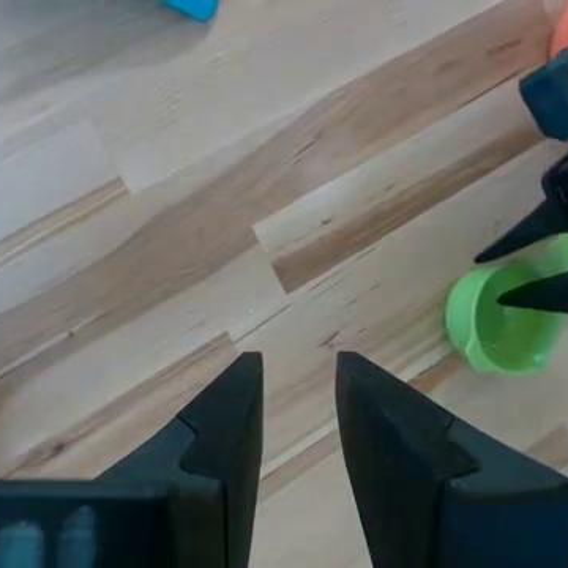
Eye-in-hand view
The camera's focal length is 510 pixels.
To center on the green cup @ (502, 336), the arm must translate right.
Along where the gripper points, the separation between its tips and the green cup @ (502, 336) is 18.1cm.
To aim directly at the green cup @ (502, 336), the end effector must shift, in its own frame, down.
